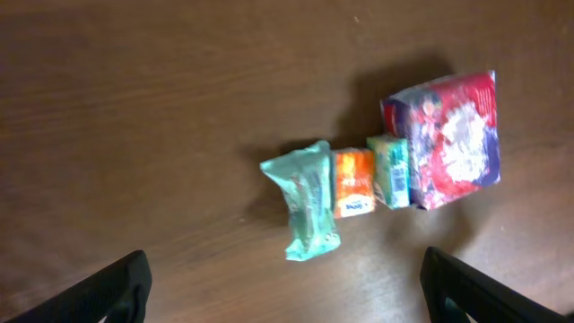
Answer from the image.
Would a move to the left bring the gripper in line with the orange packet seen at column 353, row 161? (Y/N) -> N
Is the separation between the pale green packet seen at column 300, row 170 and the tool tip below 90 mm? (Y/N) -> N
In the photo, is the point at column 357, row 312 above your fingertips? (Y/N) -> N
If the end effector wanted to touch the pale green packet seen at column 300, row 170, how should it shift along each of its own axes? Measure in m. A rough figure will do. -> 0.01 m to the right; 0.07 m down; 0.20 m forward
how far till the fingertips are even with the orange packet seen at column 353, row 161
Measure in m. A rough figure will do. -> Around 0.22 m
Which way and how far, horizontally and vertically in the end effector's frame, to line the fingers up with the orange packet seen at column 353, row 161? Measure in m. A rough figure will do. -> 0.07 m to the right; 0.07 m down
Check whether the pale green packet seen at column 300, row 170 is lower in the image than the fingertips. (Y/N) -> N
